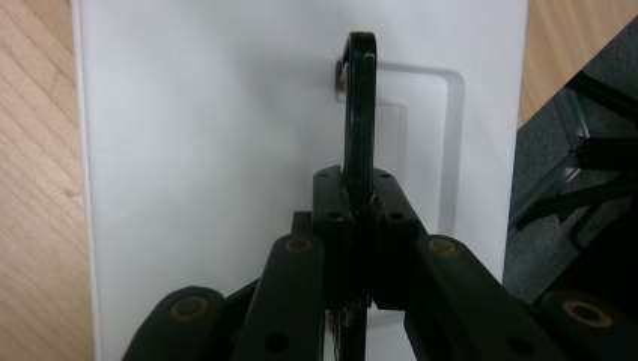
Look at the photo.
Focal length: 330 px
The 3D distance between the lid at (209, 151) and the spot at (397, 62) comes to 0.110 metres.
In this photo, of the lid at (209, 151) and the spot at (397, 62), the one closer to the camera is the lid at (209, 151).
Seen from the camera, the spot at (411, 127) lies at a depth of 0.188 metres.
The spot at (69, 100) lies at roughly 0.131 metres from the camera.
Along the camera's viewing axis, the spot at (542, 119) is 1.055 metres out.
Looking through the camera, the spot at (226, 59) is about 0.141 metres away.
The distance between the lens and the spot at (267, 59) is 0.150 metres.
In camera coordinates, the spot at (185, 232) has a depth of 0.149 metres.
